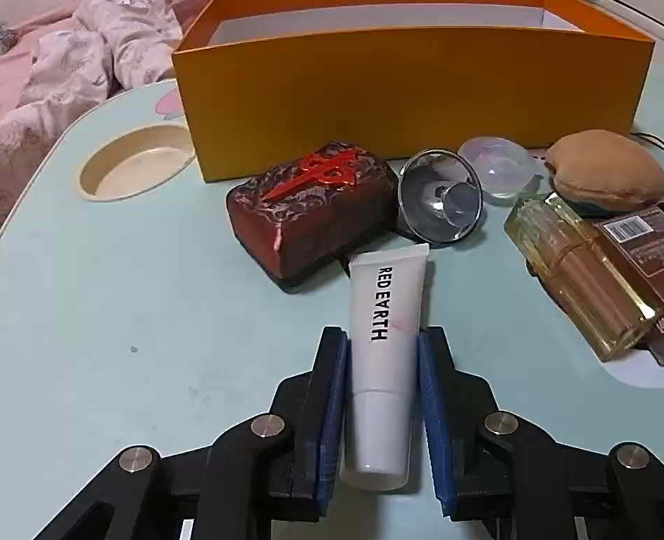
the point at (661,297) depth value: 4in
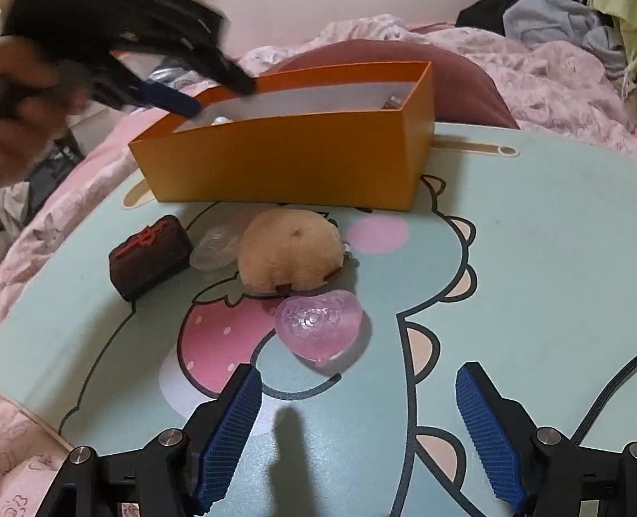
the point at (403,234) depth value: 7in
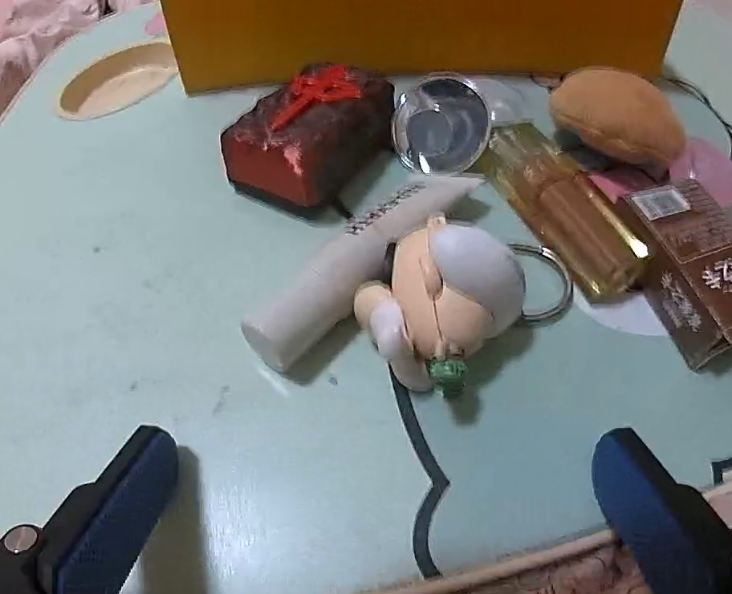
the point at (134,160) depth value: 7in
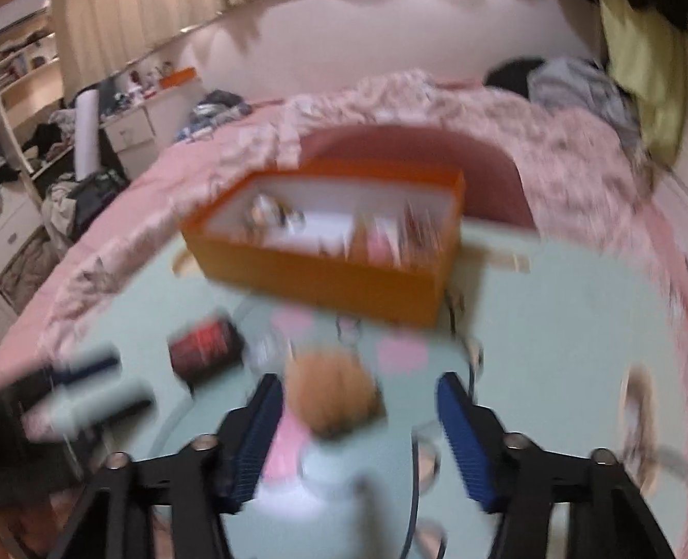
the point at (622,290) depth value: 8in
